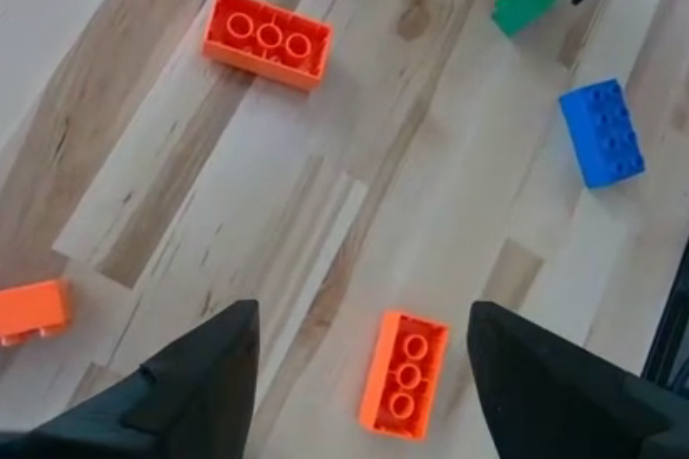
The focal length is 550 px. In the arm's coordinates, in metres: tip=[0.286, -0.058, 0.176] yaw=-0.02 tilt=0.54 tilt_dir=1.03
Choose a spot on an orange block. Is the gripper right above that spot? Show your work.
Orange block: at (404, 372)
Where the gripper would land: (244, 309)
Offset right in the picture ≈ 0.089 m
Offset up in the picture ≈ -0.036 m
Picture right, in the arm's axes = (cos(yaw), sin(yaw)) = (cos(-0.02), sin(-0.02)) = (1.000, -0.020)
Picture up, in the arm's axes = (-sin(yaw), cos(yaw)) = (0.020, 1.000)
Move = offset right * picture right + offset up * picture up = 0.089 * (1.000, -0.020) + (-0.036) * (0.020, 1.000) = (0.088, -0.038) m
Target = tip + move = (0.286, -0.058) + (0.088, -0.038) = (0.374, -0.096) m
Distance to move = sqrt(0.088^2 + (-0.038)^2) = 0.096 m
Lined up (within 0.02 m)? 0.096 >= 0.02, so no
